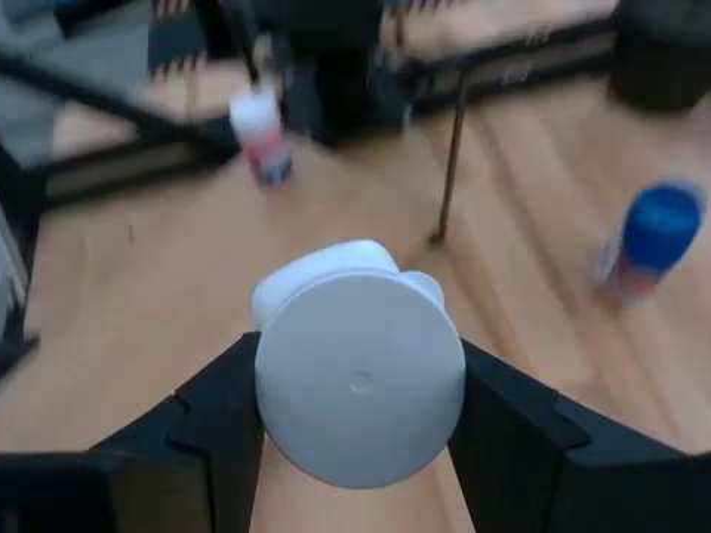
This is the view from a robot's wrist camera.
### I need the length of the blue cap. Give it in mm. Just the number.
62

